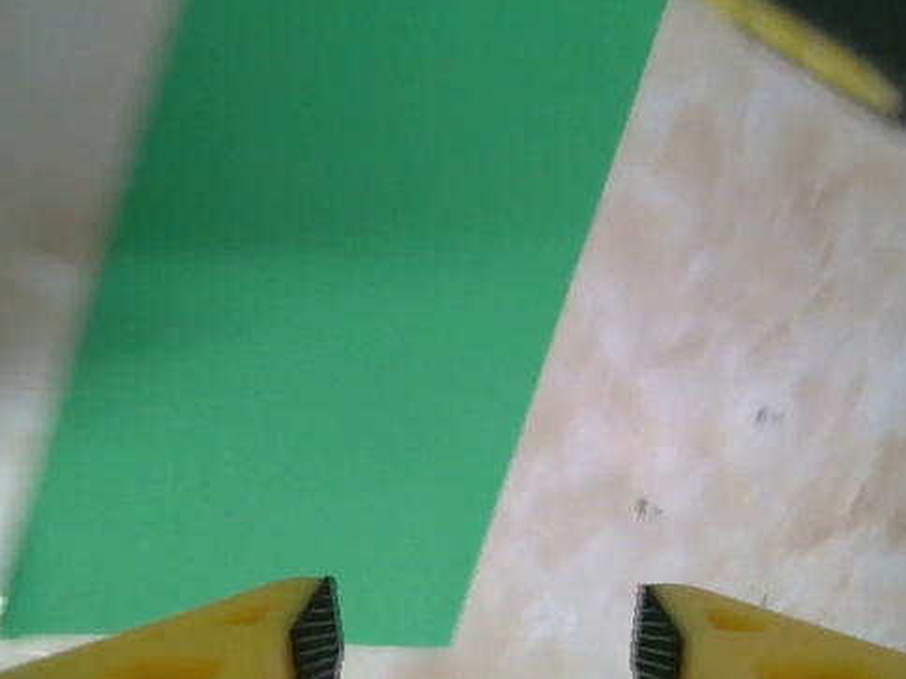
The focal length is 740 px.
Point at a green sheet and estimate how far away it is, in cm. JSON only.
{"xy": [392, 107], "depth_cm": 14.2}
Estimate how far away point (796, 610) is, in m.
0.266
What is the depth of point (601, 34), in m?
0.164
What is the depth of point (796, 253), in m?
0.219
